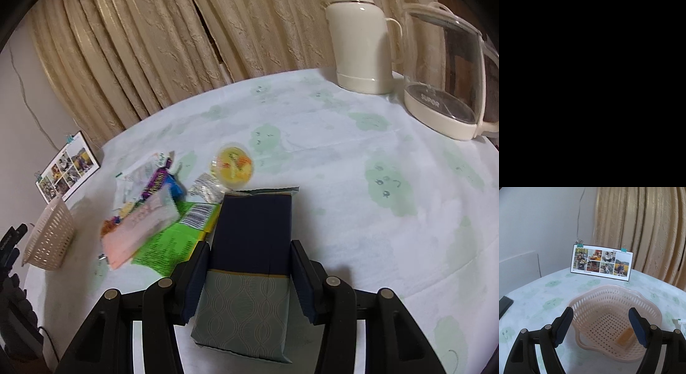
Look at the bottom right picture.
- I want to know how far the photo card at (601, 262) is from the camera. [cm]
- 42.1 cm
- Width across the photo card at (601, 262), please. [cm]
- 13.8 cm
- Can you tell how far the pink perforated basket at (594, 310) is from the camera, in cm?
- 22.0 cm
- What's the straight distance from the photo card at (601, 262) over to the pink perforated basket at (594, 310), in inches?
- 10.2 in
